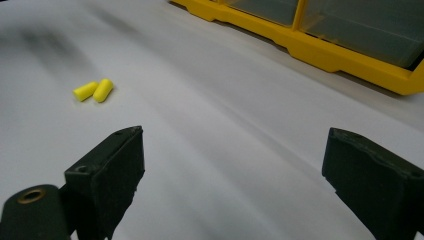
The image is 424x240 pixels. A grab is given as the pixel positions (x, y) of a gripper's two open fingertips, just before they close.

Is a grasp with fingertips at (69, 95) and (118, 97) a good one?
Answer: Yes

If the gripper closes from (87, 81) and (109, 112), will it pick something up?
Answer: Yes

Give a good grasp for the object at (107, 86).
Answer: [[55, 100], [134, 85]]

